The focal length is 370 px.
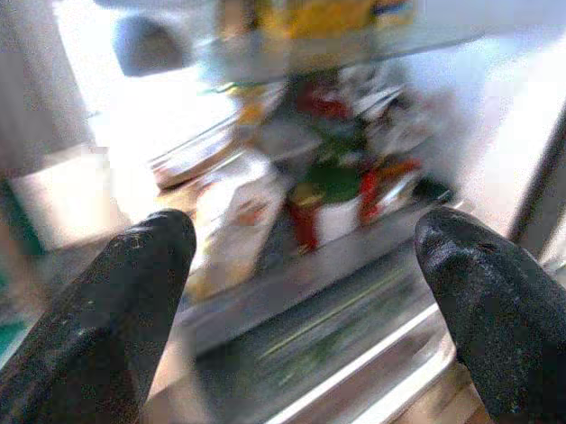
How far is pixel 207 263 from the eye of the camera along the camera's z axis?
1.426 ft

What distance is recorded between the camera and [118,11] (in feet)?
0.906

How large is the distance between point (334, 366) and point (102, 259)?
498 millimetres

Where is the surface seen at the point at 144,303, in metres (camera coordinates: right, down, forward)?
(-0.026, 0.017, 0.069)

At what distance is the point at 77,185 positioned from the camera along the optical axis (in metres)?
0.165

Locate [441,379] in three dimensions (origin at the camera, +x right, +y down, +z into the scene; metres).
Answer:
(0.345, 0.367, 0.800)

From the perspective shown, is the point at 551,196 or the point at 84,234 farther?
the point at 551,196

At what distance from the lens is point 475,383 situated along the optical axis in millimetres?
75

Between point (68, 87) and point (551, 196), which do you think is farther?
point (551, 196)

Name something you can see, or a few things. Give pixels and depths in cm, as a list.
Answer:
- pale bag (232,221): 42.1 cm

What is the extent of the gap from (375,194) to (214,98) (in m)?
0.282

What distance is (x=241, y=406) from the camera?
46.6cm

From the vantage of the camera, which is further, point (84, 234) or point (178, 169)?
point (178, 169)

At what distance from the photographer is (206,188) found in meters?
0.435

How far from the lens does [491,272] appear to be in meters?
0.070

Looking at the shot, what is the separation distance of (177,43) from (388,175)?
0.360m

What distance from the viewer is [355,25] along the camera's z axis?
515 millimetres

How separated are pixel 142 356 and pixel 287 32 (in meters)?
0.488
